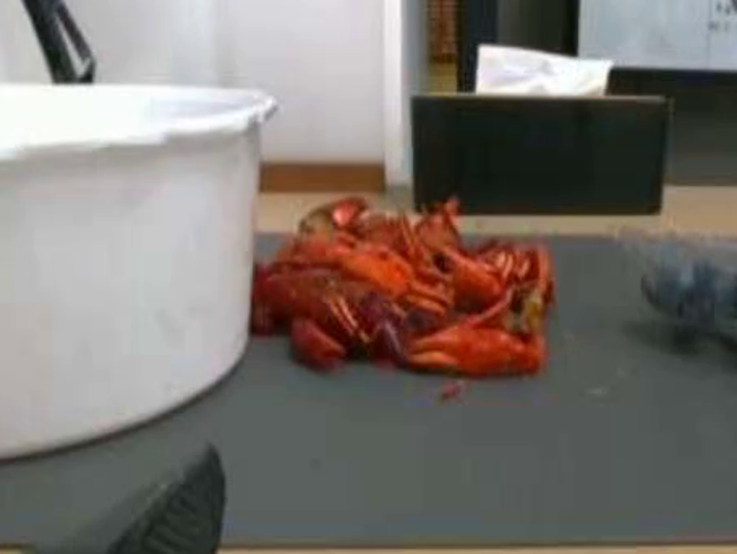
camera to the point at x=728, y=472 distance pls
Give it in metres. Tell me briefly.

The distance between the lens and the point at x=728, y=472 is 0.281 m.

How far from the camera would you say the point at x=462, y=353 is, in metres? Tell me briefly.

From the lens, the point at x=462, y=353 is about 0.368 m away.

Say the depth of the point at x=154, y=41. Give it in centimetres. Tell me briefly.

Looking through the camera, the point at x=154, y=41 is about 88.1 cm away.

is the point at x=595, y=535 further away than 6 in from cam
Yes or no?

yes

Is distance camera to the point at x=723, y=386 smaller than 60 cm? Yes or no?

yes

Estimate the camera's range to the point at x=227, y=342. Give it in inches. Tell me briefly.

Measured from the camera, the point at x=227, y=342 is 14.6 in away.

